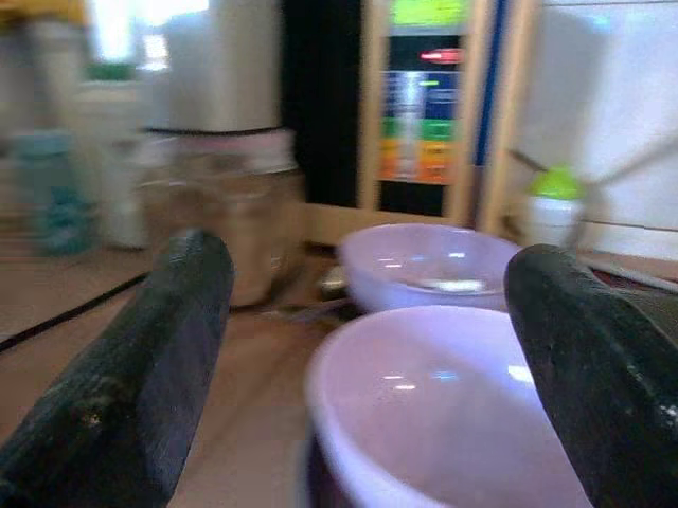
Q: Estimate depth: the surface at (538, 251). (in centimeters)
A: Roughly 9.4 centimeters.
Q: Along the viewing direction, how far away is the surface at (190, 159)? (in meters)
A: About 0.316 meters.
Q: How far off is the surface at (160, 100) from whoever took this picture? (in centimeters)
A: It's about 30.8 centimeters away.
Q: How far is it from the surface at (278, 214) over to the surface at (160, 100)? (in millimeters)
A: Looks like 119 millimeters.
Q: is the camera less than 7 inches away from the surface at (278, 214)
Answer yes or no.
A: no
